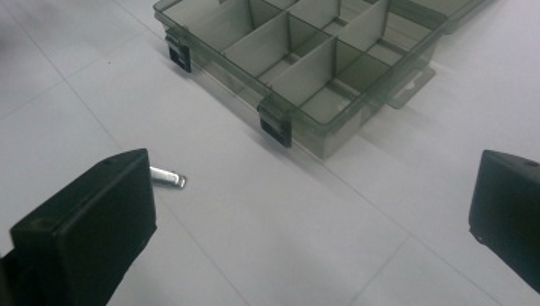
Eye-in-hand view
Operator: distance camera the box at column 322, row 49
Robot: About 8.9 inches.
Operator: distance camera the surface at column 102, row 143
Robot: About 10.2 inches.
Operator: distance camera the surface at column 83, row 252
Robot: About 2.5 inches.
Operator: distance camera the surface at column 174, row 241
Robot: About 8.2 inches.
